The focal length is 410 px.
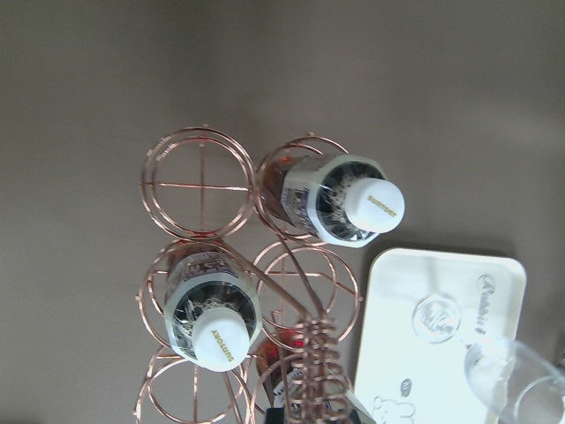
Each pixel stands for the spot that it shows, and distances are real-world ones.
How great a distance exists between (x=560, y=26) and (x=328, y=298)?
46.8cm

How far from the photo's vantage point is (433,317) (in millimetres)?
566

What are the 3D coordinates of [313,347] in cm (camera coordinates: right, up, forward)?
(1.6, -7.0, 21.5)

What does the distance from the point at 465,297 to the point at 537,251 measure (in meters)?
0.123

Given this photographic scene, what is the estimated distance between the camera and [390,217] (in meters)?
0.235

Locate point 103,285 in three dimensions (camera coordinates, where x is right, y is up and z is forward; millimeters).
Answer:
(-216, -86, 494)

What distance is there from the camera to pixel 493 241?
0.566 m

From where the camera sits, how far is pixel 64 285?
48.7 cm

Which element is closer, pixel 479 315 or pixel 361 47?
pixel 361 47

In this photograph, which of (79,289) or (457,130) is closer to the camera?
(79,289)

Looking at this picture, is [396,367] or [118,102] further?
[396,367]

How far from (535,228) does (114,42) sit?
591mm

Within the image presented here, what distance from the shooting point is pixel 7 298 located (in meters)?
0.479

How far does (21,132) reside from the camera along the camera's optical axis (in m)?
0.455

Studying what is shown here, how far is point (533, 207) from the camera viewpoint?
567 millimetres

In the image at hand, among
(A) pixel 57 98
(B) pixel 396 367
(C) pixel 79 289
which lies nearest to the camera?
(A) pixel 57 98

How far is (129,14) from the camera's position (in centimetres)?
45.3

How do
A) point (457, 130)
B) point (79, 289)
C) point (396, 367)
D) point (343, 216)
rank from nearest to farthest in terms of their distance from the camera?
1. point (343, 216)
2. point (79, 289)
3. point (457, 130)
4. point (396, 367)

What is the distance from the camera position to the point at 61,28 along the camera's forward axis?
44.5 centimetres

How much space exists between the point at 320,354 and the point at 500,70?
0.489 meters

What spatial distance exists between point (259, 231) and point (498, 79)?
36.7 cm

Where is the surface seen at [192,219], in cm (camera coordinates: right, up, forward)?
(-10.9, -0.6, 49.9)

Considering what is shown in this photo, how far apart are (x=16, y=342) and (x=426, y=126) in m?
0.570
